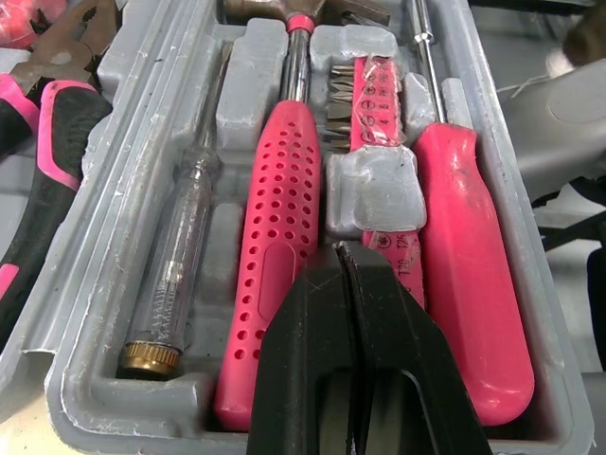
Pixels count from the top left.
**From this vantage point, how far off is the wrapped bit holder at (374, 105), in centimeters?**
12.7 cm

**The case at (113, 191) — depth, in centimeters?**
10.1 cm

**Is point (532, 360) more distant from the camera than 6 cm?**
yes

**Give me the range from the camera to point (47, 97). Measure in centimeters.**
11.6 cm

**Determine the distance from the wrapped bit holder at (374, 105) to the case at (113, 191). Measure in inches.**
3.4 in

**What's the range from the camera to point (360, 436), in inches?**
2.5 in

